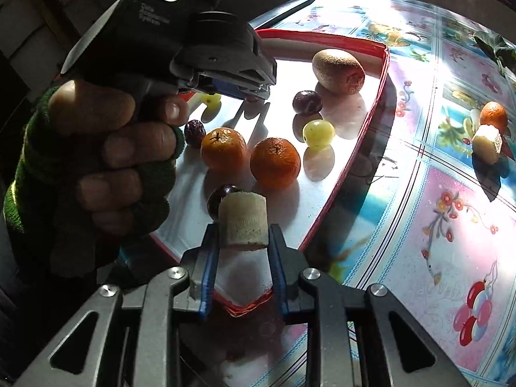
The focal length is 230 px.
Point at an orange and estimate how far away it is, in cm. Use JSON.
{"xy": [275, 162], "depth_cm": 14.5}
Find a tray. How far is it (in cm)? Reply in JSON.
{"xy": [243, 279], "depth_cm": 13.7}
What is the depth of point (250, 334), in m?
0.115
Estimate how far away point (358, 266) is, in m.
0.119
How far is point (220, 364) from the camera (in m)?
0.107
